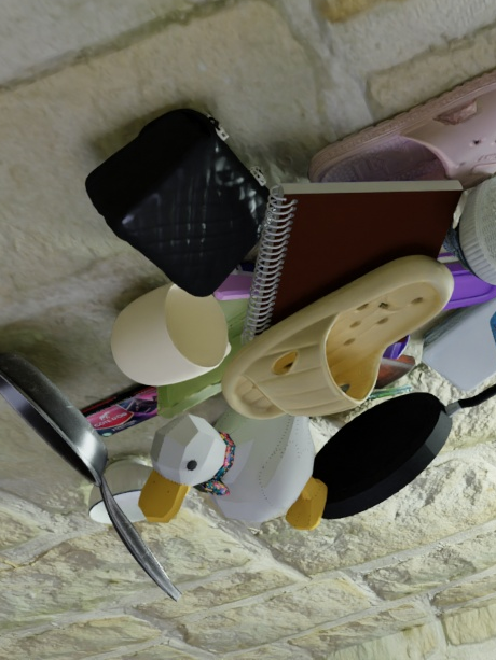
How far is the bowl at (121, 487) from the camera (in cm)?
138.8
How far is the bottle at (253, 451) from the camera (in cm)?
133.0
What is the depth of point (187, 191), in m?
0.795
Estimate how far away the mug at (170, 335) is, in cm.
103.0
